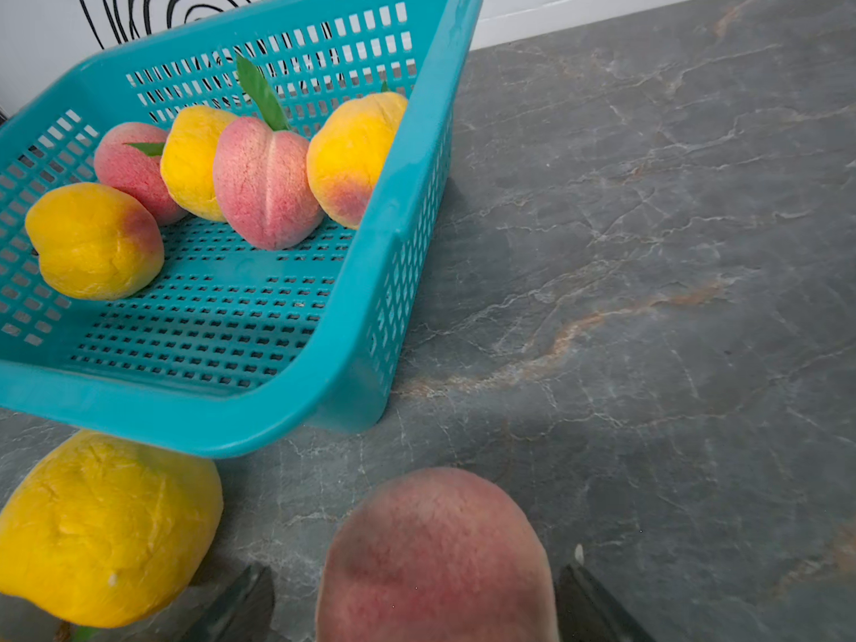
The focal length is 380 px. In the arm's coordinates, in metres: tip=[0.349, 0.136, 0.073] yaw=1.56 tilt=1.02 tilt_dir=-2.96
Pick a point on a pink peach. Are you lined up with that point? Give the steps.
Pink peach: at (436, 534)
Where the gripper would land if it went straight down: (438, 545)
Gap right in the image ≈ -0.001 m
Gap up in the image ≈ 0.003 m
Image right, in the arm's axes = (cos(yaw), sin(yaw)) = (cos(1.56), sin(1.56)) = (0.011, 1.000)
Image up, in the arm's axes = (-sin(yaw), cos(yaw)) = (-1.000, 0.011)
Move = gap right · image right + gap up · image up = -0.001 · (0.011, 1.000) + 0.003 · (-1.000, 0.011) = (-0.003, -0.001) m
New position = tip + move = (0.349, 0.136) + (-0.003, -0.001) = (0.346, 0.135) m
Length of the move = √((-0.003)² + (-0.001)²) = 0.003 m
Lined up (within 0.02 m)? 0.003 < 0.02, so yes
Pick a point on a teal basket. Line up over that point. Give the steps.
Teal basket: at (116, 398)
Where the gripper would land if it went straight down: (438, 545)
Gap right in the image ≈ -0.078 m
Gap up in the image ≈ 0.032 m
Image right, in the arm's axes = (cos(yaw), sin(yaw)) = (cos(1.56), sin(1.56)) = (0.011, 1.000)
Image up, in the arm's axes = (-sin(yaw), cos(yaw)) = (-1.000, 0.011)
Move = gap right · image right + gap up · image up = -0.078 · (0.011, 1.000) + 0.032 · (-1.000, 0.011) = (-0.033, -0.078) m
New position = tip + move = (0.349, 0.136) + (-0.033, -0.078) = (0.316, 0.058) m
Length of the move = √((-0.033)² + (-0.078)²) = 0.085 m
Lined up to begin with (within 0.02 m)? 0.085 ≥ 0.02, so no
